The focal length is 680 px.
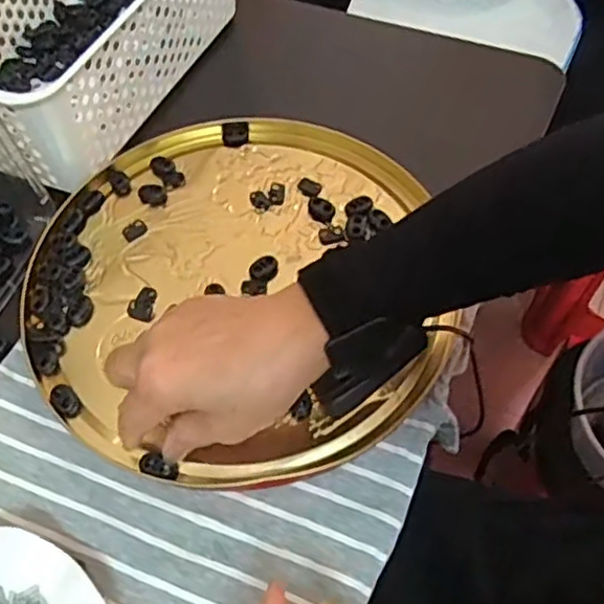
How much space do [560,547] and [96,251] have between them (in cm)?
39.9

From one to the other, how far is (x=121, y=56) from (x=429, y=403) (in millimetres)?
339

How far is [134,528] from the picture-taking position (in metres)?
0.39

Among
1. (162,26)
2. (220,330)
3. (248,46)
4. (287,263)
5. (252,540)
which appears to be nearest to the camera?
(220,330)

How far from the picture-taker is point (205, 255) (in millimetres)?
492

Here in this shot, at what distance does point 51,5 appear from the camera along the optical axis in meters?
0.67

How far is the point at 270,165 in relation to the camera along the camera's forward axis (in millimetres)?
540

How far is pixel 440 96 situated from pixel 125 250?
0.36 meters

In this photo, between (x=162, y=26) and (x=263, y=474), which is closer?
(x=263, y=474)

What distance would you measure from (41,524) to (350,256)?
238mm

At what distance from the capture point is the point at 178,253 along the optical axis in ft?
1.63

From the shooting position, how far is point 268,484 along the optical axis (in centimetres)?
40.4

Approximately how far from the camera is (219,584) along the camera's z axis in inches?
14.75

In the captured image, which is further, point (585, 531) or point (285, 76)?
point (285, 76)

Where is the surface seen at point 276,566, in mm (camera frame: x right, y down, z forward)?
(-14, 146, 380)

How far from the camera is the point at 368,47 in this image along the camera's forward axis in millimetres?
667

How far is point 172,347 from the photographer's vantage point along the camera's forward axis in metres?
0.34

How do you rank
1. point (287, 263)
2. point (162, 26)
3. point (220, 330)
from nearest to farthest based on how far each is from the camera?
point (220, 330) < point (287, 263) < point (162, 26)

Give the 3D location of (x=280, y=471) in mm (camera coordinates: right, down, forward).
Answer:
(-13, 101, 408)

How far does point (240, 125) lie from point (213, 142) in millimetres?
27

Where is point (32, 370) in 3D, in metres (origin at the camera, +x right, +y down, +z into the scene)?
(-0.179, 0.045, 0.445)

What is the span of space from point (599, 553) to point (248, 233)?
0.33 meters

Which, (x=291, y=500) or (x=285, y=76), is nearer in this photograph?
(x=291, y=500)
